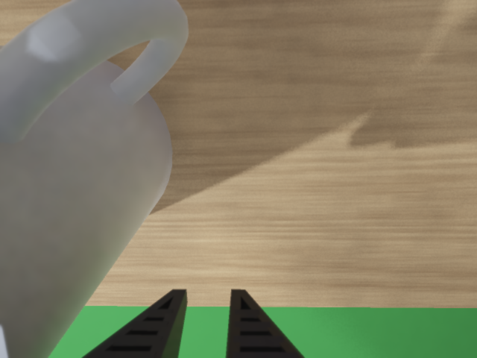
left-right and up-down from the gripper axis to the mug (cm; positive means right and down) ... -2.8, -4.2
point [475, 39] L/R of the gripper ... right
point [232, 111] offset from gripper (L/R) (cm; count right as positive) ... 0.5
fingertip-to-point [240, 107] lateral offset (cm; use signs: + is right) ... 0.8
